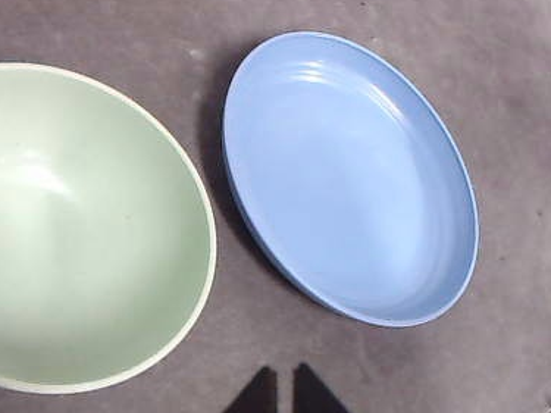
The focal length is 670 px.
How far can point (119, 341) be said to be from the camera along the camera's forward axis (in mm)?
283

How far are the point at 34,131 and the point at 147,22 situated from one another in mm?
125

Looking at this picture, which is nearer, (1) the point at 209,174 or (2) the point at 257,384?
(2) the point at 257,384

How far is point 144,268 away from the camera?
316 millimetres

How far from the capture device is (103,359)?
268mm

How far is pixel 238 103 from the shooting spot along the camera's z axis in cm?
39.1

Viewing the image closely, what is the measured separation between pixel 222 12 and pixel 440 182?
0.190 metres

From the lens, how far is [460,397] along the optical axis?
420 mm

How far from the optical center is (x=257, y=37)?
1.478 ft

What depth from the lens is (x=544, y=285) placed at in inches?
20.44

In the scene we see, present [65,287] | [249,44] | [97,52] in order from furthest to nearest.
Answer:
1. [249,44]
2. [97,52]
3. [65,287]

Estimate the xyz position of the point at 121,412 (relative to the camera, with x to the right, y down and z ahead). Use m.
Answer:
(-0.070, 0.094, 0.302)

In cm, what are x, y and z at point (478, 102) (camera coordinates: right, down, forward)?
(17.4, -8.9, 57.3)

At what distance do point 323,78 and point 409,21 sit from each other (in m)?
0.147

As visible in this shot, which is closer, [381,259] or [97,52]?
[97,52]

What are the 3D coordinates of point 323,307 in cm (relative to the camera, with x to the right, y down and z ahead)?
(2.8, 6.0, 38.8)

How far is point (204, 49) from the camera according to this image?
418 mm

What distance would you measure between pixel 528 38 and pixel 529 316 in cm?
31.2

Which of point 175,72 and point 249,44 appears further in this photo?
point 249,44

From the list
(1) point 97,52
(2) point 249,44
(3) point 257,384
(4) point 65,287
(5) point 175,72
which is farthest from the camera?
(2) point 249,44

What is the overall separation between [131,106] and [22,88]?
47 mm

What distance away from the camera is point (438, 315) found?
1.312ft
